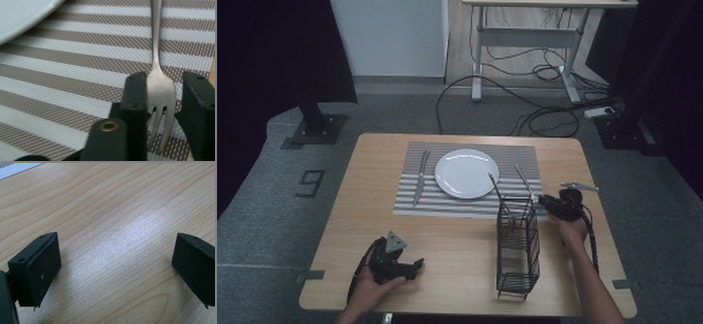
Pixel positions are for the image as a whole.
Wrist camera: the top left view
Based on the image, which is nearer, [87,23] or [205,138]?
[205,138]

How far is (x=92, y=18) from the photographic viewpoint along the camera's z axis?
0.673 feet

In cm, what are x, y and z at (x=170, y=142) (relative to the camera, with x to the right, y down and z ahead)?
(3.3, 3.3, 11.6)

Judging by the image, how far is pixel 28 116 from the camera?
0.546ft

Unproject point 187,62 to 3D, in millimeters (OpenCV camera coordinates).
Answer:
(52, -12, 139)

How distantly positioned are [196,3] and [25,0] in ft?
0.619

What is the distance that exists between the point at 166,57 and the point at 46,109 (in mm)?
91

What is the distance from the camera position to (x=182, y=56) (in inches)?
5.66

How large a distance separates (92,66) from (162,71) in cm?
5.4

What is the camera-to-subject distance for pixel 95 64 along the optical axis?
6.70 inches

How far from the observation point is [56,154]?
0.458 feet

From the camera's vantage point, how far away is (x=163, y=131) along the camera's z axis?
105 millimetres

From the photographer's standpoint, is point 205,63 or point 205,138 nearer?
point 205,138

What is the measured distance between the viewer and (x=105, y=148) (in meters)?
0.062

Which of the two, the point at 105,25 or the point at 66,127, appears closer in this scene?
the point at 66,127

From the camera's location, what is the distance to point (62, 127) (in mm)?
149
